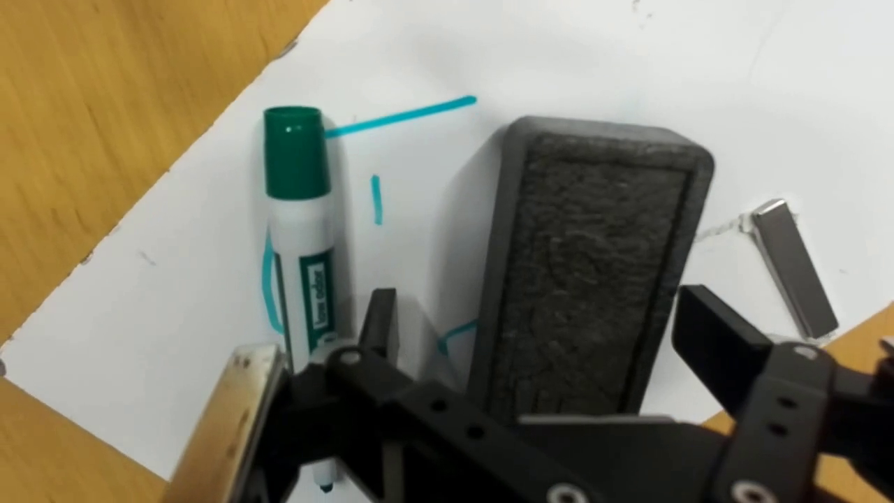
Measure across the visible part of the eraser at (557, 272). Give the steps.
Real span ~ 5.2 cm
Endpoints: (485, 262), (676, 289)
Apparent span = sqrt((676 - 485)**2 + (289 - 262)**2) = 193 px
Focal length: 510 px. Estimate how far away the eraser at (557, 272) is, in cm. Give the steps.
Depth = focal length * real span / apparent span = 510 * 5.2 / 193 = 13.7 cm
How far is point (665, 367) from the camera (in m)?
0.191
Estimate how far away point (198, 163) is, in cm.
15.7
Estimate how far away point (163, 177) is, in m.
0.158
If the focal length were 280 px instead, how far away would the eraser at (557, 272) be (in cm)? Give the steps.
Depth = focal length * real span / apparent span = 280 * 5.2 / 193 = 7.5 cm
